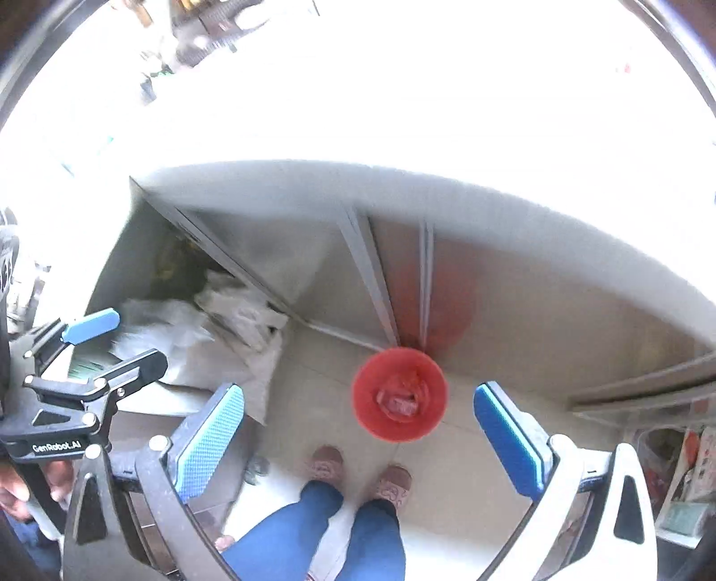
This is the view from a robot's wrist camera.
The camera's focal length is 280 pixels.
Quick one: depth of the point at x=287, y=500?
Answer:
Relative to the camera, the point at x=287, y=500 sits at a depth of 27.2 inches.
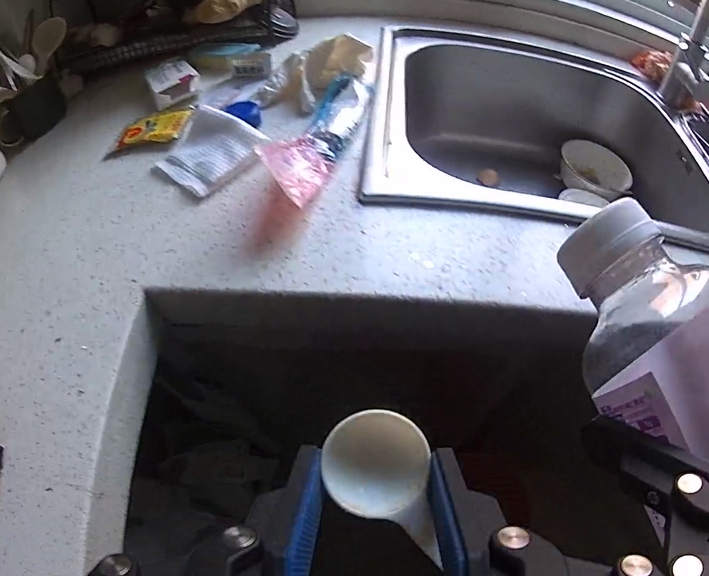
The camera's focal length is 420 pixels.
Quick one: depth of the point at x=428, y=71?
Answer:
Relative to the camera, the point at x=428, y=71 sits at a depth of 20.8 inches.
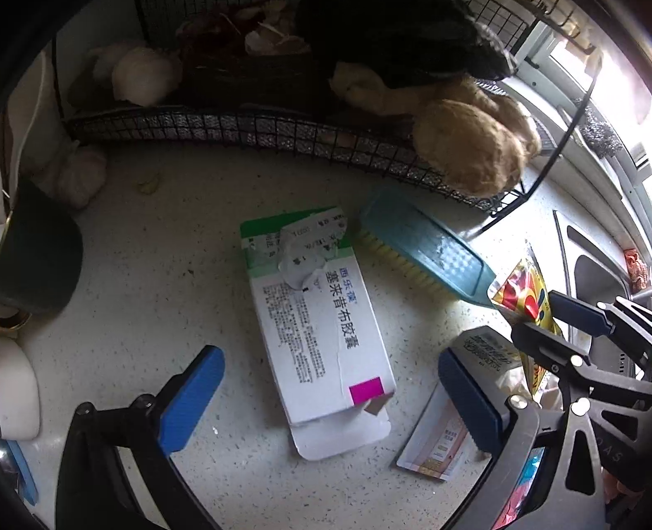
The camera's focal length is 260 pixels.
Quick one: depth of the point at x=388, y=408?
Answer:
Relative to the camera, the point at x=388, y=408 sits at a depth of 5.0 inches.
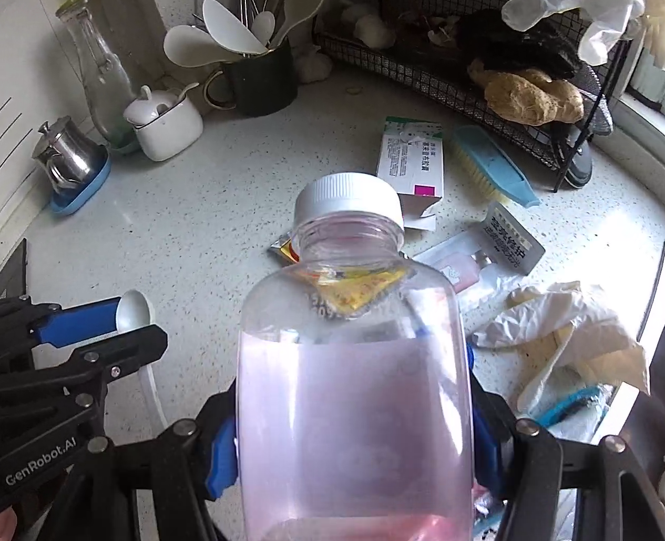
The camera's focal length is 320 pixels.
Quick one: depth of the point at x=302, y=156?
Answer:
Relative to the camera, the point at x=302, y=156 sits at a depth of 12.1 inches.
